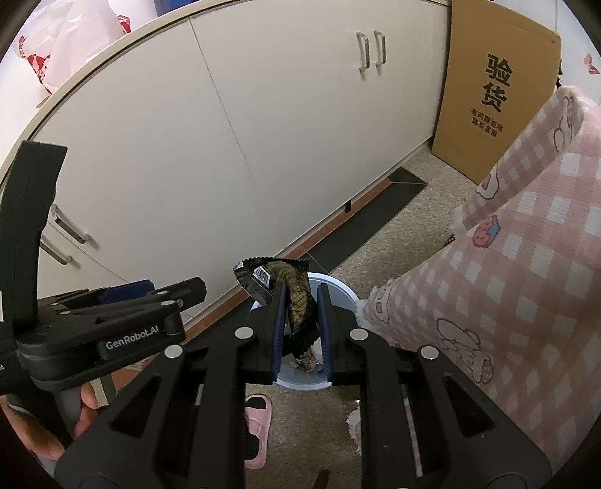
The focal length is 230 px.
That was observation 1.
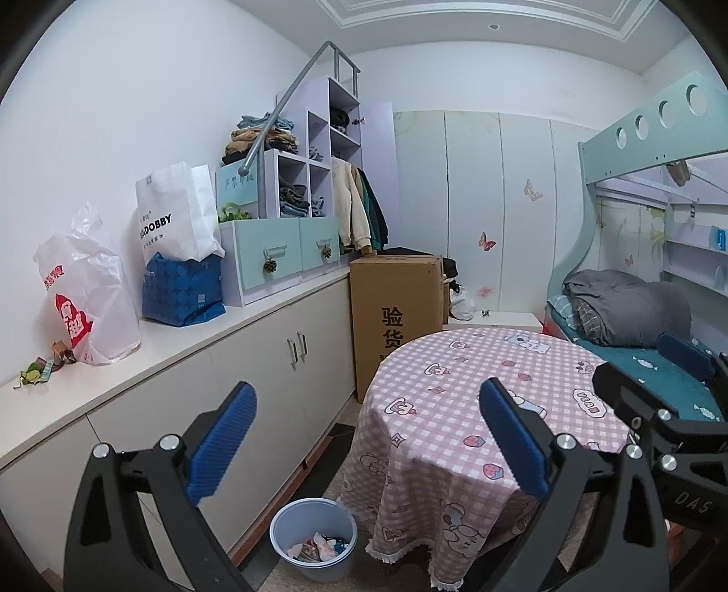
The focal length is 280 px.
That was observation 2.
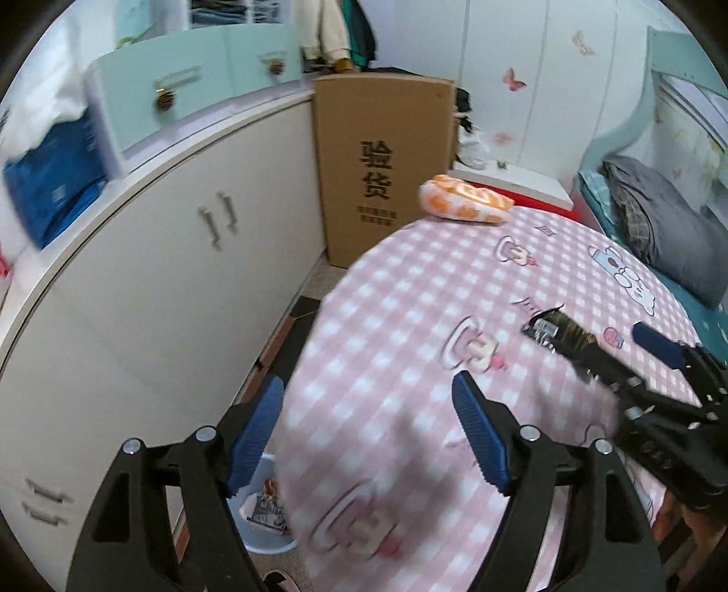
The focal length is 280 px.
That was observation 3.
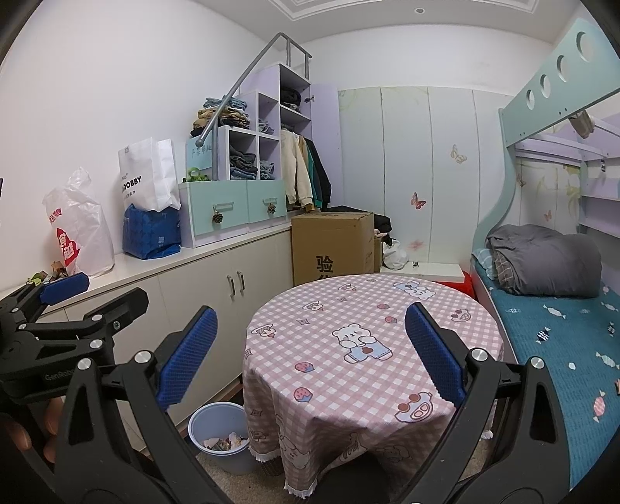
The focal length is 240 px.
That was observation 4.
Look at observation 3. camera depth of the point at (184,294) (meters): 0.534
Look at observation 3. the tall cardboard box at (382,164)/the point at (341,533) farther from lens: tall cardboard box at (382,164)
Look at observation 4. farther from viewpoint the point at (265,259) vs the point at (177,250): point at (265,259)
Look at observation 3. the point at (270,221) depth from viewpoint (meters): 0.799
